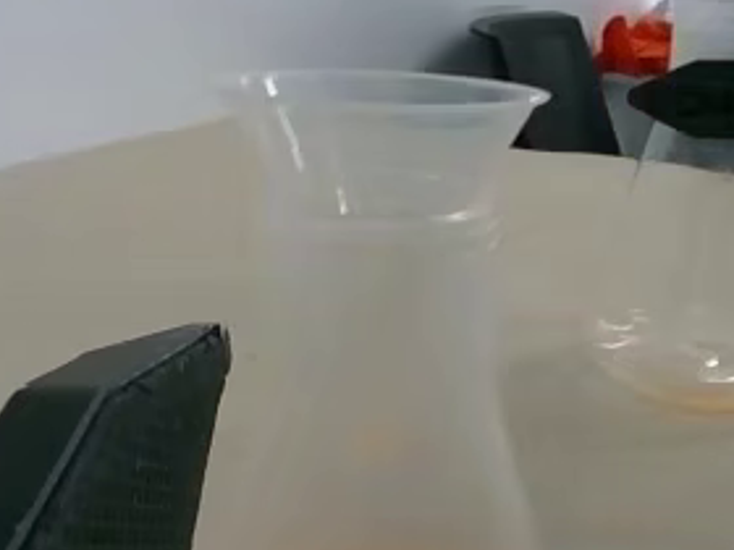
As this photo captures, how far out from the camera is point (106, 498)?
0.073 meters

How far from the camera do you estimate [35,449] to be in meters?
0.071

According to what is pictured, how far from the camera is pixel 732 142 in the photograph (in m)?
0.351

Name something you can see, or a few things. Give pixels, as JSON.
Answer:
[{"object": "funnel", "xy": [381, 116]}]

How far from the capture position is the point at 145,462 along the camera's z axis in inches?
3.14

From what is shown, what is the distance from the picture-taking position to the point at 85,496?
70 millimetres

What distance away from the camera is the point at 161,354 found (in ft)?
0.288

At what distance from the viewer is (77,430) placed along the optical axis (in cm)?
7.2

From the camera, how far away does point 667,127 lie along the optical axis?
36.8 cm
